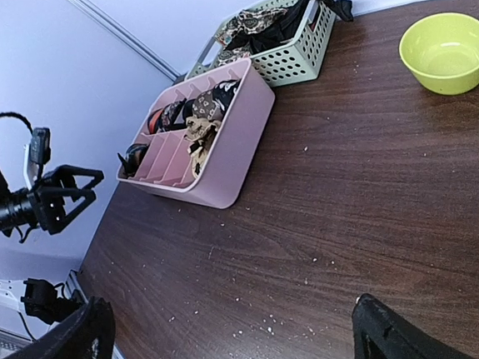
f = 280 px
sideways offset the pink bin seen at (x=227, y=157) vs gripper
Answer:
The horizontal offset in the image from the tool tip to the pink bin seen at (x=227, y=157) is 0.2cm to the left.
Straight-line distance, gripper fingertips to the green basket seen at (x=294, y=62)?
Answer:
Distance from the claw tips to the green basket seen at (x=294, y=62) is estimated at 38.7cm.
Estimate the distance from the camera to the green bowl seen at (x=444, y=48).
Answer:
The depth at the green bowl seen at (x=444, y=48) is 25.7cm.
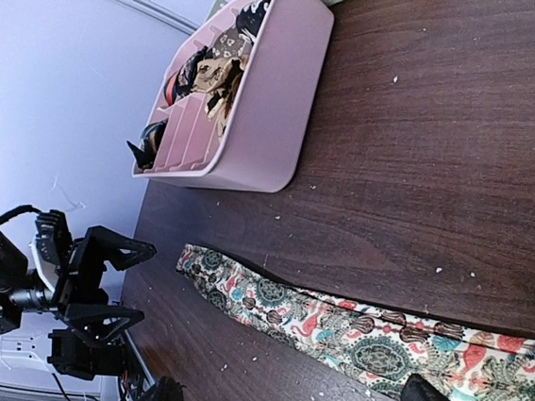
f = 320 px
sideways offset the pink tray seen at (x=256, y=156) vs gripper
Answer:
The horizontal offset in the image from the tool tip to the pink tray seen at (x=256, y=156) is 2.5cm to the left.
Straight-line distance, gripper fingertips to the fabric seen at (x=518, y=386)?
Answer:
Distance from the claw tips to the fabric seen at (x=518, y=386) is estimated at 11.8cm.
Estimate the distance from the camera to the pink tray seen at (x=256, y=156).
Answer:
The depth at the pink tray seen at (x=256, y=156) is 25.2cm.
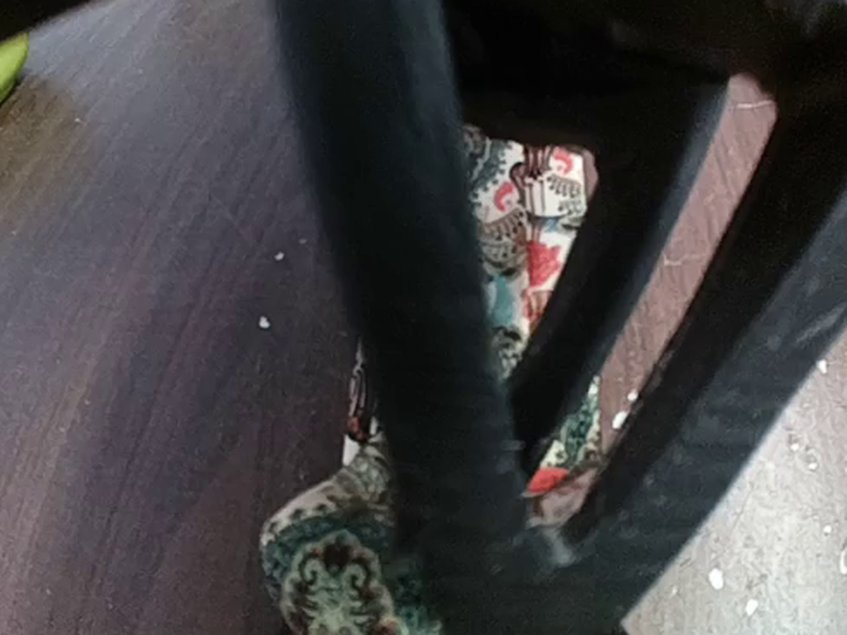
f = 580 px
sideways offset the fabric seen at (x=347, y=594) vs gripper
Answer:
The horizontal offset in the image from the tool tip to the fabric seen at (x=347, y=594) is 1.3cm to the left.
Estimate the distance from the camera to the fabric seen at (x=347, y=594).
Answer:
The depth at the fabric seen at (x=347, y=594) is 6.7cm.
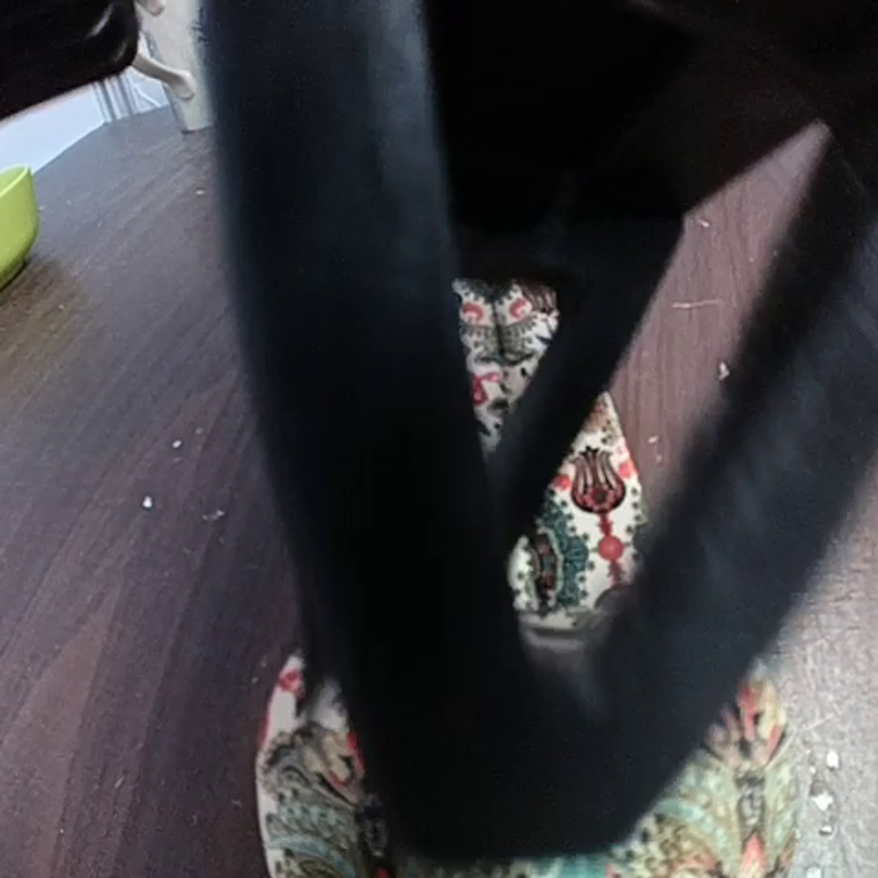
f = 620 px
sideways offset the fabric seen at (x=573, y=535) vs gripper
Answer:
The horizontal offset in the image from the tool tip to the fabric seen at (x=573, y=535) is 1.0cm to the right.
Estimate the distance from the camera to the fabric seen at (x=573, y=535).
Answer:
The depth at the fabric seen at (x=573, y=535) is 13.3cm.
